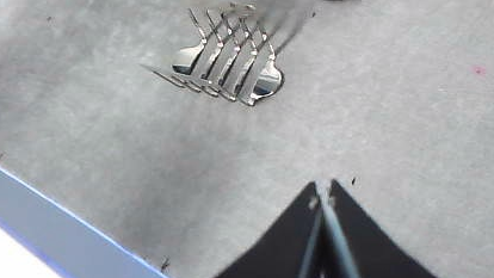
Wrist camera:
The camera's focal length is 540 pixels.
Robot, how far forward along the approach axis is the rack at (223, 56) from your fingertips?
37.2 cm
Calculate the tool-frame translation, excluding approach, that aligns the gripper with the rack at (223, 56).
Left 9.2 cm, down 7.8 cm
